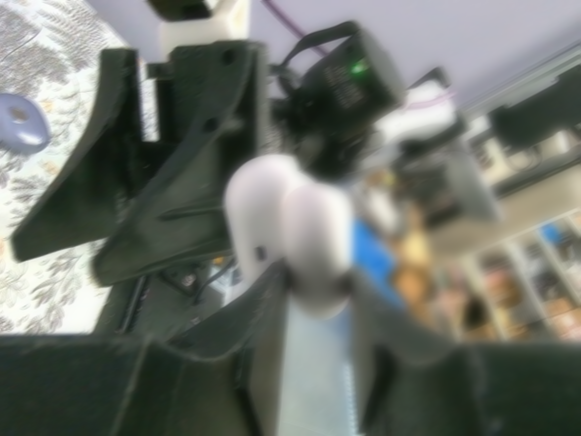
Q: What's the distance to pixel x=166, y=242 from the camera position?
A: ~7.0 in
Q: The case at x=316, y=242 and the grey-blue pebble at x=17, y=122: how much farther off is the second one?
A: ~11.0 in
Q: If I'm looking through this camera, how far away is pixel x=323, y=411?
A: ~25.4 in
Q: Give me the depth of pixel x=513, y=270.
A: ~157.5 in
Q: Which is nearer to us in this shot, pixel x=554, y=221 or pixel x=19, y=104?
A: Pixel x=19, y=104
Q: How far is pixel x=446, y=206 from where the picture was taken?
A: ~188.2 in
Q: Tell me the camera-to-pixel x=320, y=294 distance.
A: ~5.3 in
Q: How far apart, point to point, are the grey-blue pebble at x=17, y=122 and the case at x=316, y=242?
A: ~15.9 in
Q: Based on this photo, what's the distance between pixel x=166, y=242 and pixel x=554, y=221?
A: ~183.9 in
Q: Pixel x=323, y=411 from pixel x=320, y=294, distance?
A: ~23.3 in
